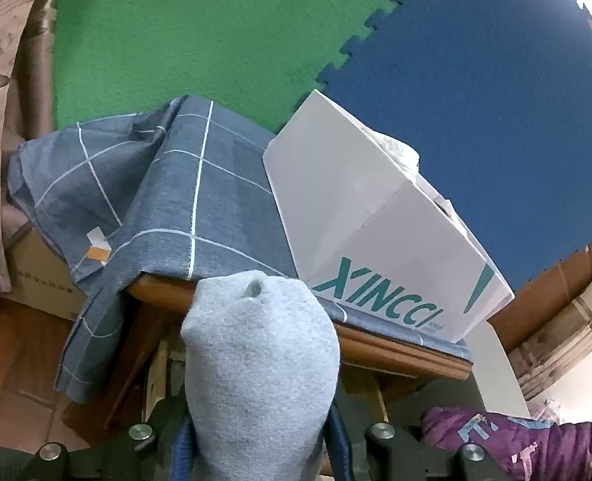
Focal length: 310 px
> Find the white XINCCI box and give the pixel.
(378, 246)
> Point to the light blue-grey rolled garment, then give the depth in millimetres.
(262, 367), 73mm
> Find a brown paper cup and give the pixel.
not in frame
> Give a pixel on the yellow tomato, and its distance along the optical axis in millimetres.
not in this picture
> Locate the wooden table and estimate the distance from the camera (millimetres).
(394, 349), 280mm
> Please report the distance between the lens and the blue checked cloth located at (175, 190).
227mm
